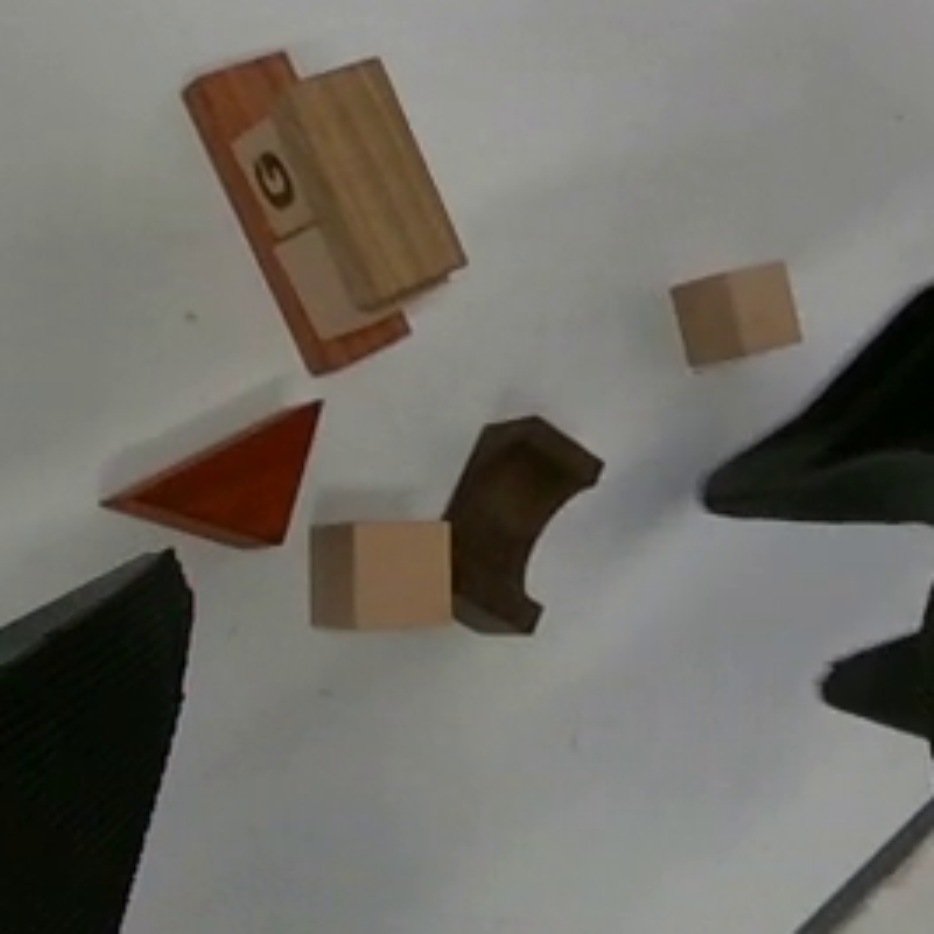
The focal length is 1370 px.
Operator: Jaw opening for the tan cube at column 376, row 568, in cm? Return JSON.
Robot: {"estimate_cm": 3.8}
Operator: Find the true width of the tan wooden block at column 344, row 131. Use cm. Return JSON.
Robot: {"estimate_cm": 3.1}
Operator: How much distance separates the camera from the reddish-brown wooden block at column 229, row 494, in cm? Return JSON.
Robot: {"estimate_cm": 35.1}
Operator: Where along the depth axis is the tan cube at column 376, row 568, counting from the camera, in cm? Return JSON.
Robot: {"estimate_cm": 37.3}
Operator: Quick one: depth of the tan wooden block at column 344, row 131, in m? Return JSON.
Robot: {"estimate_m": 0.350}
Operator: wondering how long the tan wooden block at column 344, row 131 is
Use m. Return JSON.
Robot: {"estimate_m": 0.060}
